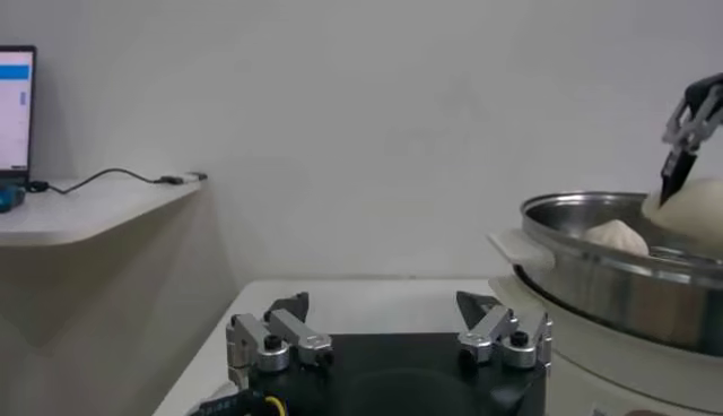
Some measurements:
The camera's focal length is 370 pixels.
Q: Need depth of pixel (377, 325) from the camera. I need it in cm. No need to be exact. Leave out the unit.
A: 61
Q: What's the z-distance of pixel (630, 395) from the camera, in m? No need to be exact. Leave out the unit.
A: 0.33
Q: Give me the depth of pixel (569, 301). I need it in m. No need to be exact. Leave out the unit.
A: 0.35
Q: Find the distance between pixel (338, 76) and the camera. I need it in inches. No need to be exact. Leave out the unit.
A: 27
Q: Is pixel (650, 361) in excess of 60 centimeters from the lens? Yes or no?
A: No
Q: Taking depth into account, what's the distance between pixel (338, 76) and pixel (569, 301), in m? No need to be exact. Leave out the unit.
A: 0.52
